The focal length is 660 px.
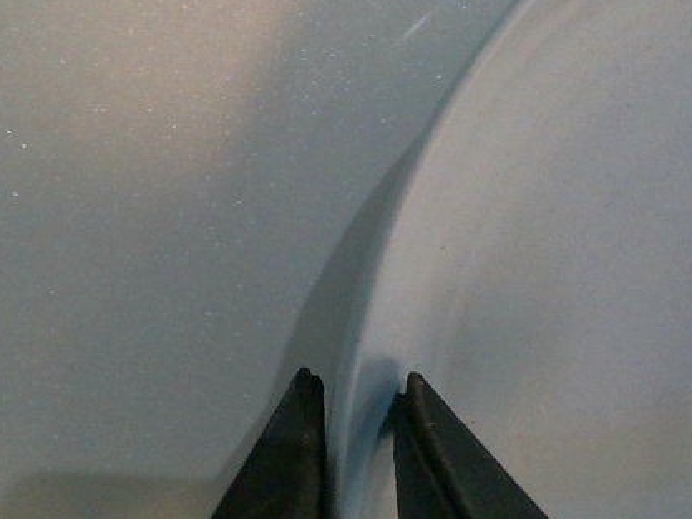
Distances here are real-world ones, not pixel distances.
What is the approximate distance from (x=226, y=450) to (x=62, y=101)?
61mm

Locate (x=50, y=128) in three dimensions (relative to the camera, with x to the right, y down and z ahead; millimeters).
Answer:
(-45, -20, 98)

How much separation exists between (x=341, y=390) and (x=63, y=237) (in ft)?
0.16

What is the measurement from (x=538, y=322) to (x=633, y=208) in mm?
25

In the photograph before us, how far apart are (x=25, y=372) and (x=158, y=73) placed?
5.1cm

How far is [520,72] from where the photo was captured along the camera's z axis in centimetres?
10.2

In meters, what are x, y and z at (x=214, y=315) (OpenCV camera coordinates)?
(-0.021, 0.009, 0.106)

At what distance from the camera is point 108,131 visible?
0.328 feet

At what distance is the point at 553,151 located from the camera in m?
0.11

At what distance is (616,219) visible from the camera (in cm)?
11.1

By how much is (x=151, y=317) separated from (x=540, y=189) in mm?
64

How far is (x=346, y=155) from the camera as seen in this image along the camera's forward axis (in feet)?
0.35

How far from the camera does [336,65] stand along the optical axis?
0.11m

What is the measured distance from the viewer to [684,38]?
113mm

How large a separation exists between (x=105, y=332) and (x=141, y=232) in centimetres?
1.7

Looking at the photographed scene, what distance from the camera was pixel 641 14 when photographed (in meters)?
0.11

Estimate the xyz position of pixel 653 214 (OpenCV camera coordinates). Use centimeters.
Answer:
(5.1, -0.7, 11.3)

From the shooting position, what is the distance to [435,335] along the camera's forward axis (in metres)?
0.10
